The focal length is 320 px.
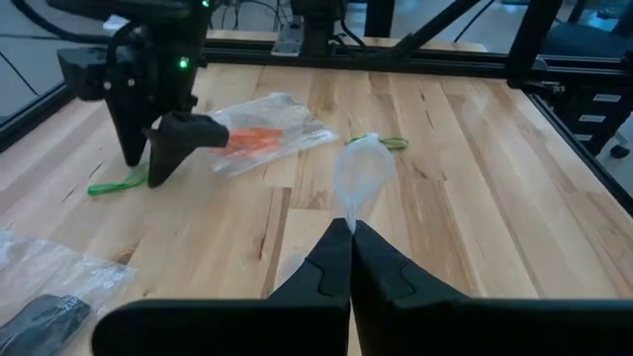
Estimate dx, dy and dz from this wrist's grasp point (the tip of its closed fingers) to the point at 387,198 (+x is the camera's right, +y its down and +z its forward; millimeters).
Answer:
(64, 0, 240)

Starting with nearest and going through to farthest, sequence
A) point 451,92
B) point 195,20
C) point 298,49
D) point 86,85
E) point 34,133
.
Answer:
point 86,85
point 195,20
point 34,133
point 451,92
point 298,49

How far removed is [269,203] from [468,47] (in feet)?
1.88

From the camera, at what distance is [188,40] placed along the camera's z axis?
11.73 inches

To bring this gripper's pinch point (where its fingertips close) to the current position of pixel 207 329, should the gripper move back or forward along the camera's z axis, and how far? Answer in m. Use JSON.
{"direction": "back", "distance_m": 0.075}

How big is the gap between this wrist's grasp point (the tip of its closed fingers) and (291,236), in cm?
20.3

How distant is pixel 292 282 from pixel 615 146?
82.64 inches

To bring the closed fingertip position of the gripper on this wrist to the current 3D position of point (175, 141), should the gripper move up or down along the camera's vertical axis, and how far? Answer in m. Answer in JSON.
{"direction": "up", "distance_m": 0.054}

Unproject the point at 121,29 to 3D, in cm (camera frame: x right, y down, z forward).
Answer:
(-16.5, -12.7, 26.5)

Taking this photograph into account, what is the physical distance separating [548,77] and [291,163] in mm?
514

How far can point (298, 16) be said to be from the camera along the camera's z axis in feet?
1.86

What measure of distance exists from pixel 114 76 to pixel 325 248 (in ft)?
0.93

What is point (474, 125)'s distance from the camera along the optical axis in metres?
0.47

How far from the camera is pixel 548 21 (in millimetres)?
509

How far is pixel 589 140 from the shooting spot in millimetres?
639

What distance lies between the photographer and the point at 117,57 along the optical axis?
272mm

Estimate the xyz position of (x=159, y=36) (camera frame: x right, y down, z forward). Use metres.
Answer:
(-0.144, -0.131, 0.287)

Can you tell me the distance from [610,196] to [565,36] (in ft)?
5.52

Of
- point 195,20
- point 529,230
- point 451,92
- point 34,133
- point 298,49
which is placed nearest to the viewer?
point 195,20

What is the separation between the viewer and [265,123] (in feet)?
1.48

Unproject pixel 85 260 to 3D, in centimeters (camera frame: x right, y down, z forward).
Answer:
(-20.5, 7.0, 27.8)

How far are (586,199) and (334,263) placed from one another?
0.41m

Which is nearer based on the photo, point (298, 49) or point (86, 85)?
point (86, 85)

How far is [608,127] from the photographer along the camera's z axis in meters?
0.62

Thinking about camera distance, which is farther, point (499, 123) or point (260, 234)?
point (499, 123)

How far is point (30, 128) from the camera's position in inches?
16.78

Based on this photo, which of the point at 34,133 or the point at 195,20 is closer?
the point at 195,20
